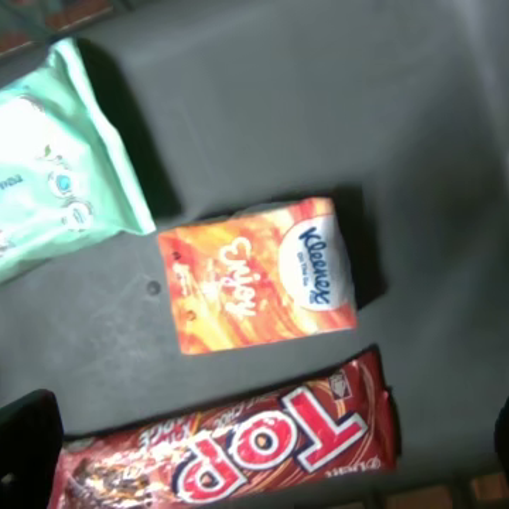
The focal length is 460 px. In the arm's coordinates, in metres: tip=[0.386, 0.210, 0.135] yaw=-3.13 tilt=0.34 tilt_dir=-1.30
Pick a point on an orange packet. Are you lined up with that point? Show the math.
Orange packet: pixel (258, 266)
Spot straight below the gripper: (292, 313)
Gap right in the picture ≈ -0.014 m
Gap up in the picture ≈ 0.018 m
Picture right, in the arm's axes = (cos(yaw), sin(yaw)) = (cos(-3.13), sin(-3.13)) = (-1.000, -0.012)
Picture up, in the arm's axes = (-sin(yaw), cos(yaw)) = (0.012, -1.000)
Move = gap right × picture right + gap up × picture up = -0.014 × (-1.000, -0.012) + 0.018 × (0.012, -1.000) = (0.014, -0.018) m
New position = tip + move = (0.386, 0.210) + (0.014, -0.018) = (0.400, 0.192) m
Distance to move = √(0.014² + (-0.018)²) = 0.023 m
Lined up (within 0.02 m)? 0.023 ≥ 0.02, so no
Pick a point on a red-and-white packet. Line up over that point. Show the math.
Red-and-white packet: pixel (304, 433)
Spot straight below the gripper: (292, 313)
Gap right in the picture ≈ 0.006 m
Gap up in the picture ≈ -0.056 m
Picture right, in the arm's axes = (cos(yaw), sin(yaw)) = (cos(-3.13), sin(-3.13)) = (-1.000, -0.012)
Picture up, in the arm's axes = (-sin(yaw), cos(yaw)) = (0.012, -1.000)
Move = gap right × picture right + gap up × picture up = 0.006 × (-1.000, -0.012) + (-0.056) × (0.012, -1.000) = (-0.007, 0.056) m
New position = tip + move = (0.386, 0.210) + (-0.007, 0.056) = (0.379, 0.266) m
Distance to move = √((-0.007)² + 0.056²) = 0.056 m
Already lined up (within 0.02 m)? 0.056 ≥ 0.02, so no
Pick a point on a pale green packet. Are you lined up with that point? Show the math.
Pale green packet: pixel (6, 190)
Spot straight below the gripper: (292, 313)
Gap right in the picture ≈ -0.121 m
Gap up in the picture ≈ 0.046 m
Picture right, in the arm's axes = (cos(yaw), sin(yaw)) = (cos(-3.13), sin(-3.13)) = (-1.000, -0.012)
Picture up, in the arm's axes = (-sin(yaw), cos(yaw)) = (0.012, -1.000)
Move = gap right × picture right + gap up × picture up = -0.121 × (-1.000, -0.012) + 0.046 × (0.012, -1.000) = (0.122, -0.045) m
New position = tip + move = (0.386, 0.210) + (0.122, -0.045) = (0.508, 0.165) m
Distance to move = √(0.122² + (-0.045)²) = 0.130 m
Lined up (within 0.02 m)? 0.130 ≥ 0.02, so no
